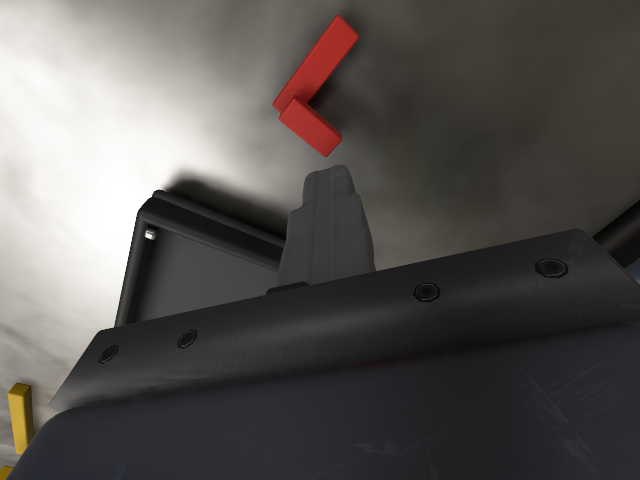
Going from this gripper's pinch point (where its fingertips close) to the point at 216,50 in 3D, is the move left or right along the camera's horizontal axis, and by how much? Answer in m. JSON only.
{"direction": "left", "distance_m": 0.050}

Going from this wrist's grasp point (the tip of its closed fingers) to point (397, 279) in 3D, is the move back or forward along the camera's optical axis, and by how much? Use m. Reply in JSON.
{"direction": "back", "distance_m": 0.089}

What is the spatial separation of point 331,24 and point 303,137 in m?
0.045

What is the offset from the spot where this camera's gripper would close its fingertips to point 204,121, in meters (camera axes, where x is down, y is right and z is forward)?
(-0.034, -0.062, 0.009)

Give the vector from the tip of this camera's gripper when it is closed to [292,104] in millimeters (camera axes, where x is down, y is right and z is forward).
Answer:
(-33, -17, -13)

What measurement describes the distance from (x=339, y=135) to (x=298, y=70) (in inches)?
1.26

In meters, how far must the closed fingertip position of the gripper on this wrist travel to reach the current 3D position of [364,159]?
0.031

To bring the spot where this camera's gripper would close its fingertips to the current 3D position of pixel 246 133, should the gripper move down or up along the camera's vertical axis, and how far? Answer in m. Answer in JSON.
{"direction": "up", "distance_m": 0.029}

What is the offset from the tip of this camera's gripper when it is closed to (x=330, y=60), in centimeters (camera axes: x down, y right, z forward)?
(-5.0, -0.1, -1.6)

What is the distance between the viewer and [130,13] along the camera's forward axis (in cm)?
13.7

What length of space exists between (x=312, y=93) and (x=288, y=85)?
0.036 feet

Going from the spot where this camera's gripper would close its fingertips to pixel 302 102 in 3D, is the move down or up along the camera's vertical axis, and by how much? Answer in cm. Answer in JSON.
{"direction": "up", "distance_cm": 3.5}

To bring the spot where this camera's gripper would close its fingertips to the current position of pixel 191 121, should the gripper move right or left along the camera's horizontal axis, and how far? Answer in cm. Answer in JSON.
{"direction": "left", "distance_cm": 6.8}

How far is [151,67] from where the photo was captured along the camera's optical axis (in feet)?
0.488

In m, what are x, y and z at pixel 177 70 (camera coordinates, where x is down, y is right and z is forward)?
(-0.076, -0.064, 0.149)

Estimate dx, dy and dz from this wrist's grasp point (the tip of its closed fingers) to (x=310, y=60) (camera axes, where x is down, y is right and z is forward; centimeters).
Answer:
(-5.0, -0.9, -1.6)

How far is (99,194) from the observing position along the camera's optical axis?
0.621ft

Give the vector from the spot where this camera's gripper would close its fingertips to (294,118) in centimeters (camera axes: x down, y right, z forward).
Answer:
(-2.9, -1.6, -0.9)

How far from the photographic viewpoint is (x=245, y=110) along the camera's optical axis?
159 millimetres

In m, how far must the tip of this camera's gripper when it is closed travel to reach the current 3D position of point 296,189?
0.036
